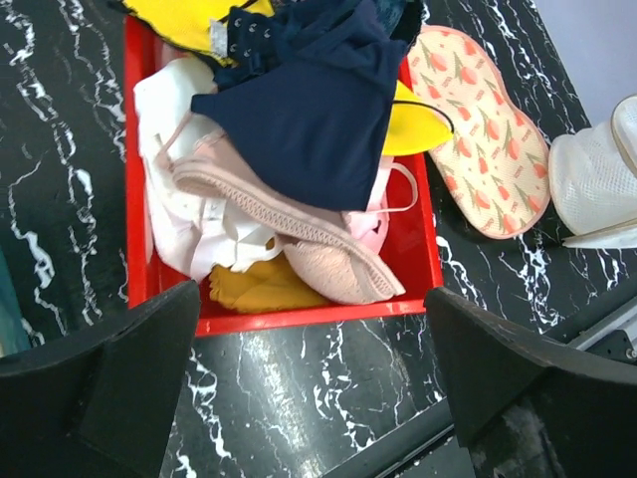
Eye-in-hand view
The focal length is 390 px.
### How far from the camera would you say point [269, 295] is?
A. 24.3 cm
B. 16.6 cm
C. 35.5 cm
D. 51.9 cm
C

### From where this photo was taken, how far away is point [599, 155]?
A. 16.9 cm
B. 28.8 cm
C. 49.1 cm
C

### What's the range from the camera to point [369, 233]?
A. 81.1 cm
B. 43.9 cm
B

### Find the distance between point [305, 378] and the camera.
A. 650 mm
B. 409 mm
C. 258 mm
B

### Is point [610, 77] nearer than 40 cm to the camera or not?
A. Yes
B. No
B

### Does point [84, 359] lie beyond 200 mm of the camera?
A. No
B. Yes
A

